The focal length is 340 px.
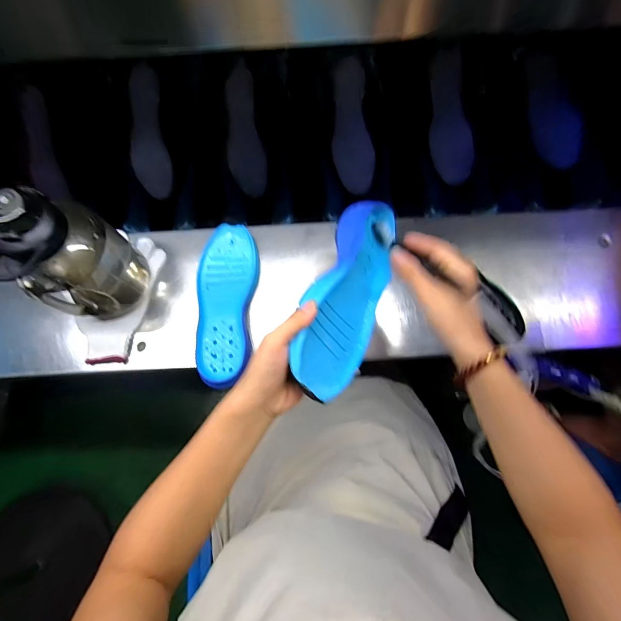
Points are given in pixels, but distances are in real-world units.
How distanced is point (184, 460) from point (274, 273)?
339 millimetres

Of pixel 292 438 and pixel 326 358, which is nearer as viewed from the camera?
pixel 326 358

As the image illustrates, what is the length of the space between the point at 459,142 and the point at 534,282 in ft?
0.93

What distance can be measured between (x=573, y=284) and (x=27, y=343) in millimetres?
884

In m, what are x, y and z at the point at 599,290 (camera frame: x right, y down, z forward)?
(0.465, -0.033, 0.565)

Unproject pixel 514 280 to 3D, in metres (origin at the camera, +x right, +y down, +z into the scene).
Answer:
(0.326, -0.049, 0.558)

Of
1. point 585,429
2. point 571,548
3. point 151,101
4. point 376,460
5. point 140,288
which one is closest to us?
point 571,548

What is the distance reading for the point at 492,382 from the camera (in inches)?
12.55

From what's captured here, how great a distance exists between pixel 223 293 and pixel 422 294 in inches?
12.53

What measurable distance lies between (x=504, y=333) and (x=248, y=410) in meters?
0.41

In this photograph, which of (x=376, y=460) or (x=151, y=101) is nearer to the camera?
(x=376, y=460)

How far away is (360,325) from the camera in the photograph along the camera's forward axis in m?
0.39

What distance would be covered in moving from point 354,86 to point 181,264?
45.5cm

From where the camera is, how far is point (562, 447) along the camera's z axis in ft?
0.97

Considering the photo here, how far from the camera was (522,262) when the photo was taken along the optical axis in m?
0.56

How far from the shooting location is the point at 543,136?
65.0cm

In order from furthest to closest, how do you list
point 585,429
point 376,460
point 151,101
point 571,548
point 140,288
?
point 585,429 > point 151,101 > point 140,288 > point 376,460 > point 571,548

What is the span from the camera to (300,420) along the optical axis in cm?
45.1

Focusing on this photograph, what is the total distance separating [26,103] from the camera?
0.59 metres

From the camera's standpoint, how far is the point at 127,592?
0.25 meters

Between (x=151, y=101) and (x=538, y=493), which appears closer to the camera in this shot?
(x=538, y=493)

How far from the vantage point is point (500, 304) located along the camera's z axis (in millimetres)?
523

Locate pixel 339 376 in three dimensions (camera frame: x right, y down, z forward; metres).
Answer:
(0.029, 0.067, 0.350)
